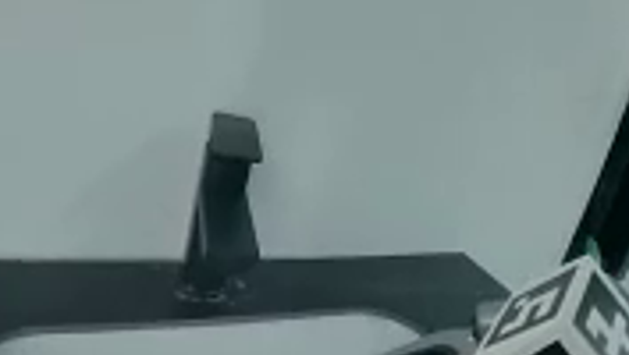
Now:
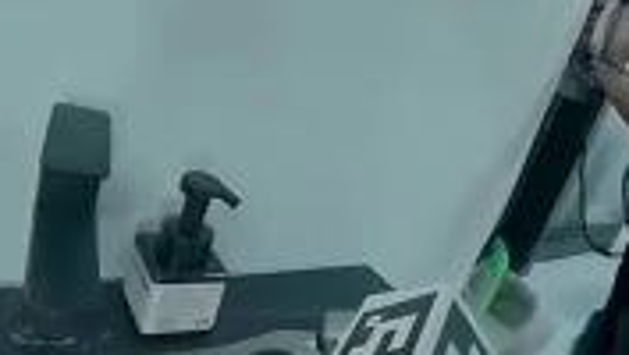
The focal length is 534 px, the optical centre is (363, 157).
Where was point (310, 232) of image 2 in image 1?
[417, 221]
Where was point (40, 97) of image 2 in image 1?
[203, 108]
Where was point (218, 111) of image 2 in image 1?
[339, 118]
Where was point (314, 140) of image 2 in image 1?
[417, 140]
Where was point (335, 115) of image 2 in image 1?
[434, 119]
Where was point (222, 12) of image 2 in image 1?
[340, 37]
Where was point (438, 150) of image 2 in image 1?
[526, 149]
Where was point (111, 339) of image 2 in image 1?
[257, 300]
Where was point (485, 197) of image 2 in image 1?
[572, 192]
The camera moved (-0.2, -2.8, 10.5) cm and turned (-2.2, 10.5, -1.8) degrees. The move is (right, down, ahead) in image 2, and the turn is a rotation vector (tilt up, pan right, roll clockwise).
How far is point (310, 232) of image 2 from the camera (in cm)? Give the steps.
In image 1: (417, 221)
Lens distortion: small
With the camera's turn undone = (417, 221) rotated by (2.2, -10.5, 1.8) degrees = (317, 200)
Parallax in y = 200 - 232 = -32 px
Pixels from centre = 200 - 157 = 43 px
Depth = (focal length × move down - pixels from centre × move ahead) / parallax = (534 × (-2.8) - 43 × 10.5) / (-32) = (-1495.2 - 451.5) / (-32) = -1946.7 / (-32) = 60.8 cm
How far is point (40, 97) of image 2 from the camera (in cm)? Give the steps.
In image 1: (203, 108)
Lens distortion: too large to triangulate
Depth ≈ 37.2 cm
